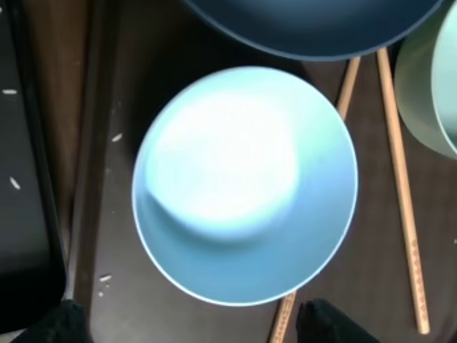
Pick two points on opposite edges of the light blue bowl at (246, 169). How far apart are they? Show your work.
Actual span ~ 12.0 cm
Edge pixels: (244, 68), (244, 305)
Span in the image = 305 - 68 = 237 px
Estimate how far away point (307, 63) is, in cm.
26.5
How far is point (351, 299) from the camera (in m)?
0.294
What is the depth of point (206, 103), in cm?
24.3
